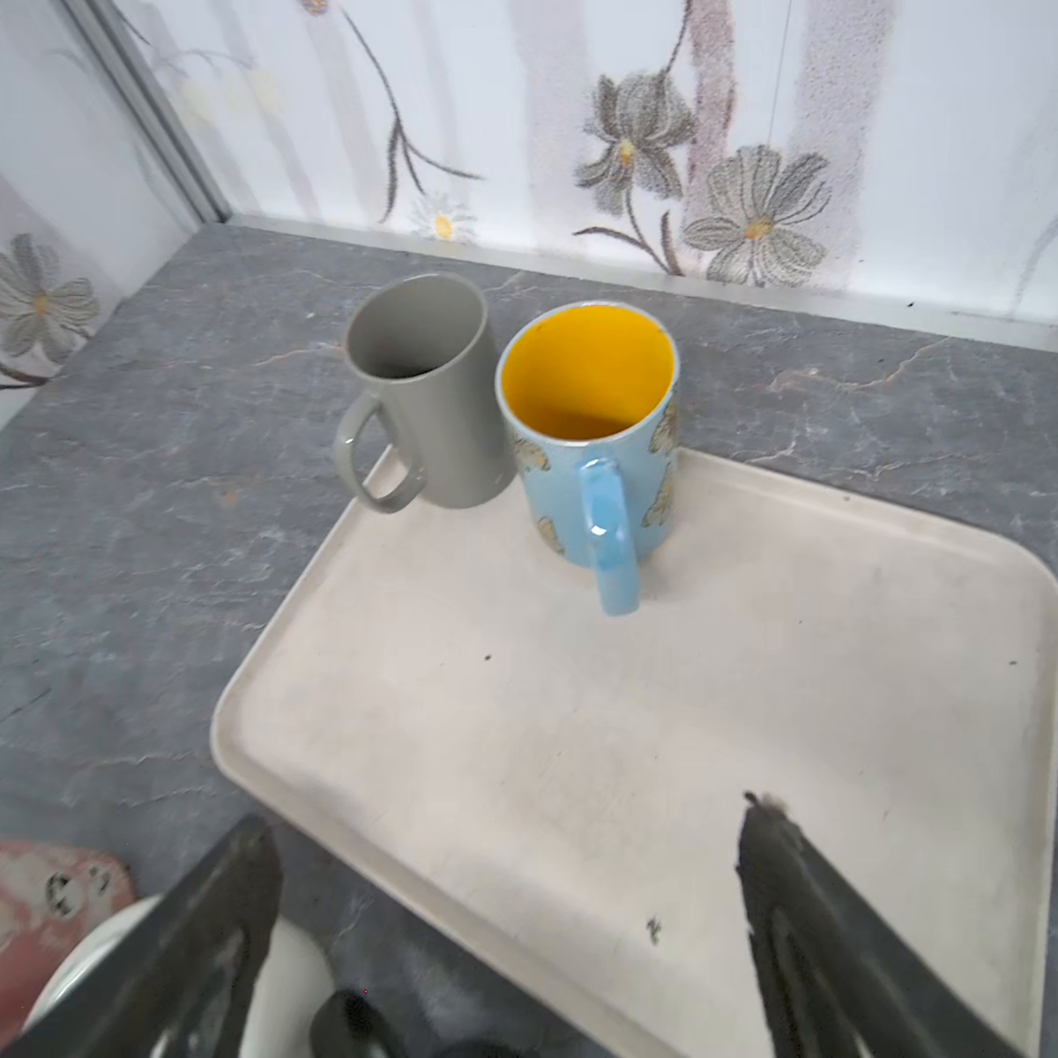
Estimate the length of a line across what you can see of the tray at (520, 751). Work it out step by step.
Real size ≈ 40.4 cm
Opposite edges: (213, 722), (1056, 781)
Apparent size = √((1056 - 213)² + (781 - 722)²) = 845 px
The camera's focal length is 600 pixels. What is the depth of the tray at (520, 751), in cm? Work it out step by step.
Distance from the camera = focal length · real size / apparent size = 600 · 40.4 / 845 = 28.7 cm
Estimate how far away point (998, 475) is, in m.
0.332
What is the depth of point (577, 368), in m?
0.311
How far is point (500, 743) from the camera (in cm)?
30.9
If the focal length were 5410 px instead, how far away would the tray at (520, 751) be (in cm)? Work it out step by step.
Distance from the camera = focal length · real size / apparent size = 5410 · 40.4 / 845 = 258.7 cm
